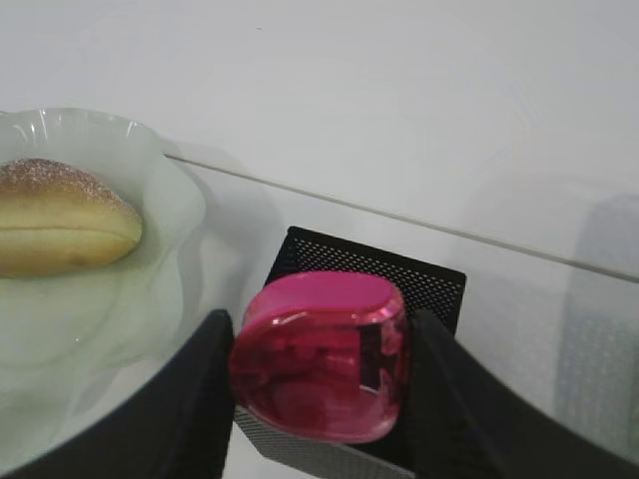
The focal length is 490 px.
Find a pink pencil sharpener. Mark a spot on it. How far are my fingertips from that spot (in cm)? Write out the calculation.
Where the fingertips would meet: at (316, 323), depth: about 12.1 cm
Pink pencil sharpener: at (320, 353), depth: about 10.5 cm
Forward = object depth - fingertip depth = 10.5 - 12.1 = -1.6 cm
Right of the fingertips: about 0.1 cm
Down from the fingertips: about 0.3 cm
Total distance = sqrt(forward^2 + right^2 + down^2) = sqrt((-1.6)^2 + 0.1^2 + 0.3^2) = 1.6 cm
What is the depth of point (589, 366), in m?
0.27
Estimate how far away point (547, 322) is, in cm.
28.0
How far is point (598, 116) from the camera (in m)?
0.37
